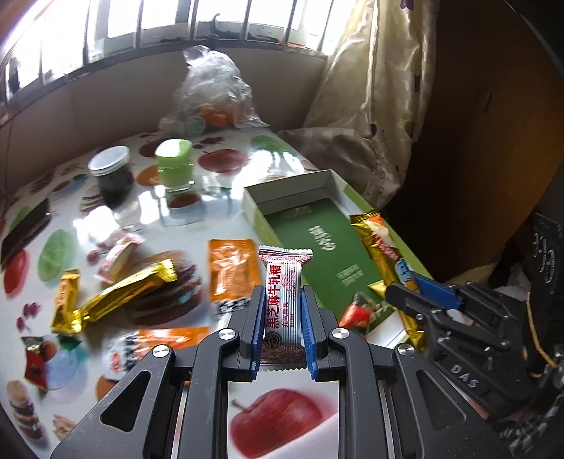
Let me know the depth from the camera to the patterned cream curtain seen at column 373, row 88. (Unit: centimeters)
45.6 centimeters
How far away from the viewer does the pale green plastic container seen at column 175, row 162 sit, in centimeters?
25.4 centimeters
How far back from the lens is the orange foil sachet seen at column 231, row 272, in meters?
0.216 meters
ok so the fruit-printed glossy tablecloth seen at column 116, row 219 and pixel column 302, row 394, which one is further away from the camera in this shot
the fruit-printed glossy tablecloth seen at column 116, row 219
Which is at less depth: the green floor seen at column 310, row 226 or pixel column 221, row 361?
pixel column 221, row 361
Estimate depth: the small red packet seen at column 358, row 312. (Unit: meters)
0.194 meters
